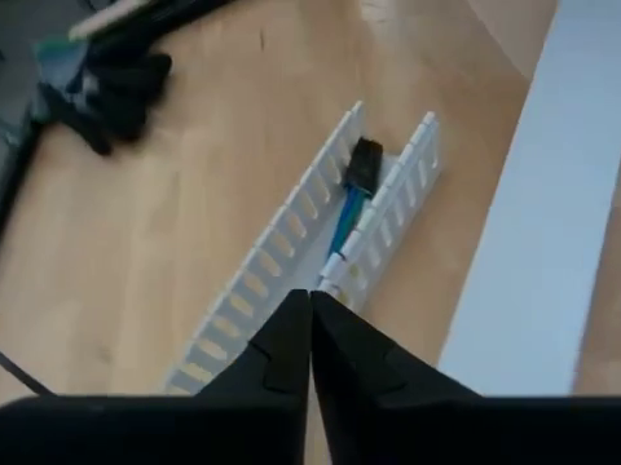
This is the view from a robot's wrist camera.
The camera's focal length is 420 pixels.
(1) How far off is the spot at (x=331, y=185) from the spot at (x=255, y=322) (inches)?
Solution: 4.0 in
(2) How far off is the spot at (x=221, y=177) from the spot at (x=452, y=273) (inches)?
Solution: 7.5 in
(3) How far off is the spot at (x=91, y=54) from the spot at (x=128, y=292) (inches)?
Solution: 12.9 in
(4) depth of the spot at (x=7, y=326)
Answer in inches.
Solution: 13.0 in
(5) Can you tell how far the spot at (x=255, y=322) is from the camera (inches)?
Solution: 9.9 in
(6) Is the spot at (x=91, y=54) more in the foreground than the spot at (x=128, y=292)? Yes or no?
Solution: no
